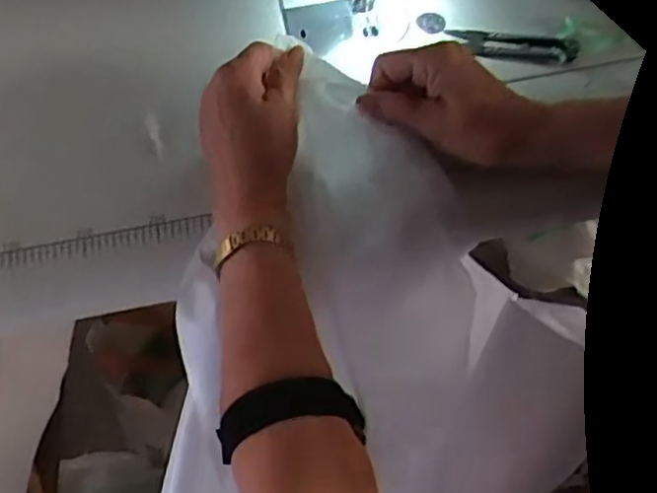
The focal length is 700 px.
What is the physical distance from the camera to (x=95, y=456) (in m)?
1.003

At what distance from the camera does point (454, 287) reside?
0.493m

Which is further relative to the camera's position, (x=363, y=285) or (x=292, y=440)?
(x=363, y=285)

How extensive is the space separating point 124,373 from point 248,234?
58.2 centimetres

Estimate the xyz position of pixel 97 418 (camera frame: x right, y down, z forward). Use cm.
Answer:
(-33.5, 24.9, 100.6)

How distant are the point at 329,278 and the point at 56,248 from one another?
183mm

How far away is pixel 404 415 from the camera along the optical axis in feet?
1.393

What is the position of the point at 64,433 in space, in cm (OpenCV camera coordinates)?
(-37.4, 26.5, 98.6)

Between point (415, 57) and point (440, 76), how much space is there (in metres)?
0.020

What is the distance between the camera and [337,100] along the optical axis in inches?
17.87

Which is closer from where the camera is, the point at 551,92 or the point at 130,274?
the point at 130,274

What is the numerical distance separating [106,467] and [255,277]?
2.437ft

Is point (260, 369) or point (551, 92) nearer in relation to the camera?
point (260, 369)

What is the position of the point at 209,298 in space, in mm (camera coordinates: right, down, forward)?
(-74, 32, 430)

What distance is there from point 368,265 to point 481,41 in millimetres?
202

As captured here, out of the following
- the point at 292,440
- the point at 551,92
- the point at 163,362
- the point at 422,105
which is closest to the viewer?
the point at 292,440

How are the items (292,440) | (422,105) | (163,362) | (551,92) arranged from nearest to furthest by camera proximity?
(292,440) < (422,105) < (551,92) < (163,362)

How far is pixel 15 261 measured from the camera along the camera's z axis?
460mm

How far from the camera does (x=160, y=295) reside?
475 mm

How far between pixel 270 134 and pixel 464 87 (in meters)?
0.128

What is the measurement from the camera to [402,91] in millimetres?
448

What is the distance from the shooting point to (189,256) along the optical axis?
1.526ft

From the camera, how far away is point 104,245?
0.460m
